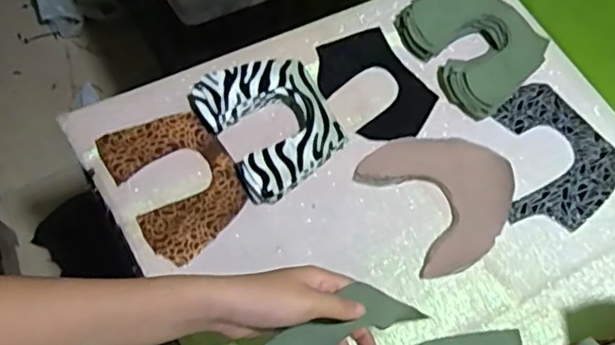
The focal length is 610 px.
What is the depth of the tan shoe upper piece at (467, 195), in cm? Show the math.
Edge pixels: (353, 179), (514, 179)
True span ≈ 18.4 cm
Span in pixels = 514 - 353 = 161 px
Depth = focal length × true span / span in pixels = 610 × 18.4 / 161 = 69.7 cm
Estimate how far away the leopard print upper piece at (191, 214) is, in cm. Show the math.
Edge pixels: (115, 131), (188, 263)
True span ≈ 16.8 cm
Span in pixels = √((188 - 115)² + (263 - 131)²) = 151 px
Depth = focal length × true span / span in pixels = 610 × 16.8 / 151 = 67.9 cm
